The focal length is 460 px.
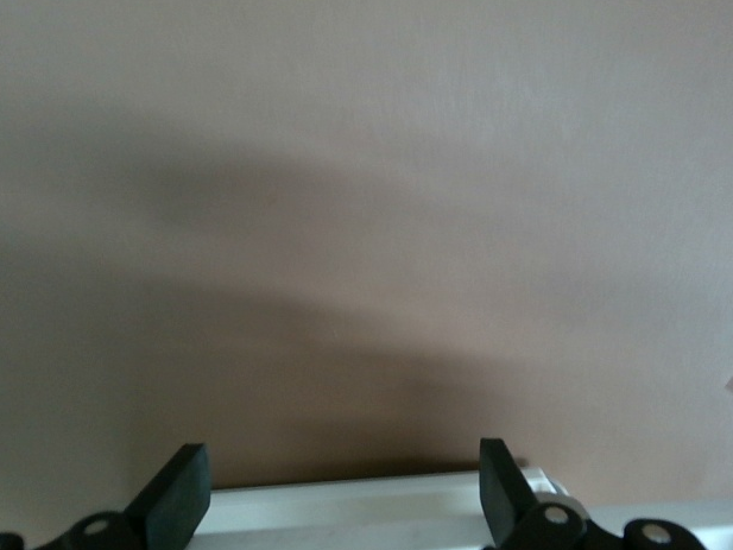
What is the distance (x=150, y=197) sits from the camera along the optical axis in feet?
0.796

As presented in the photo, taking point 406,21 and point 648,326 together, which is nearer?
point 406,21

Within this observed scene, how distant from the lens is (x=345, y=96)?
0.767ft

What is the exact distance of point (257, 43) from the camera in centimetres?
22.5

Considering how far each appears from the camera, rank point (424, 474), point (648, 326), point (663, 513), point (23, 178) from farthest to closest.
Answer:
point (424, 474) > point (648, 326) > point (23, 178) > point (663, 513)

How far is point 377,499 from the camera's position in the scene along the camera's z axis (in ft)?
0.910

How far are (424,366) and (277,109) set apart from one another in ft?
0.548

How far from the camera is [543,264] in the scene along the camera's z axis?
264mm

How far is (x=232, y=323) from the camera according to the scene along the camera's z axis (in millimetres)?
265

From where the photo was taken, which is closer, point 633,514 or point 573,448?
point 633,514

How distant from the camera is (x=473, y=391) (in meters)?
0.285

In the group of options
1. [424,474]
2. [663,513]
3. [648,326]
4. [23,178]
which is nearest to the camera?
[663,513]

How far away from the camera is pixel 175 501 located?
12.6cm

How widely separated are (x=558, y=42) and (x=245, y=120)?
0.540 feet

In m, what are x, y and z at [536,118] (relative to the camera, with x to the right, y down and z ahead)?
(0.090, -0.083, 0.241)

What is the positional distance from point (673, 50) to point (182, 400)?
0.334 meters

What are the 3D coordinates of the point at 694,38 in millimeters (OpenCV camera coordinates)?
(170, -123, 234)

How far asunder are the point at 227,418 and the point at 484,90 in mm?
238

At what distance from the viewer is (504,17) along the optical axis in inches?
8.93

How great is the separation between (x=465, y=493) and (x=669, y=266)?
0.185 metres

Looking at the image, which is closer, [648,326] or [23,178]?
[23,178]

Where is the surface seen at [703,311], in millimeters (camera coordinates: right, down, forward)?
(209, 23, 278)

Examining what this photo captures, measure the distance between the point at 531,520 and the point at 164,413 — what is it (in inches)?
9.44
